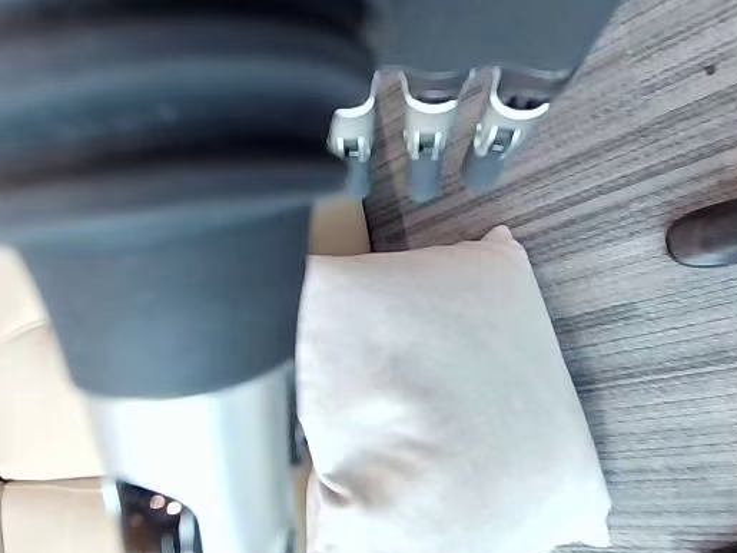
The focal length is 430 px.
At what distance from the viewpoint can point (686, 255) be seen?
460 mm

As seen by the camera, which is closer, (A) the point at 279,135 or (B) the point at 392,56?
(A) the point at 279,135

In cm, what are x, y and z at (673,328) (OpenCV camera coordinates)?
(32.7, 5.6, 46.9)

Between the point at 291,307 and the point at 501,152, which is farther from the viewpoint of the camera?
the point at 501,152

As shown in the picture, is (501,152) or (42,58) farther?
(501,152)

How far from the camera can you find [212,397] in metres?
0.062

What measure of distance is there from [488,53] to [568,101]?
0.526 metres

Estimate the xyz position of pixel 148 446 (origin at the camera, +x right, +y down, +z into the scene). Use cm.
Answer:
(-3.4, 2.6, 6.4)

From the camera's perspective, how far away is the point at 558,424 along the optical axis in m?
0.434

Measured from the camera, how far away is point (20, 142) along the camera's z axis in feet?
0.154

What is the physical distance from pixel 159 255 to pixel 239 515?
0.153 feet

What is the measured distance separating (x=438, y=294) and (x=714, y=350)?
0.304 m

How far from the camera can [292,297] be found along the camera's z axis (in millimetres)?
65

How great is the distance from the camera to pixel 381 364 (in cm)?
33.8

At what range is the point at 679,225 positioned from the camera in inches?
18.28

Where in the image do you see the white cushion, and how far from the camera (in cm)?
[440, 419], 34.5 cm

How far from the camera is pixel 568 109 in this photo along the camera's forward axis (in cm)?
53.1

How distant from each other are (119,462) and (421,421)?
0.294 metres
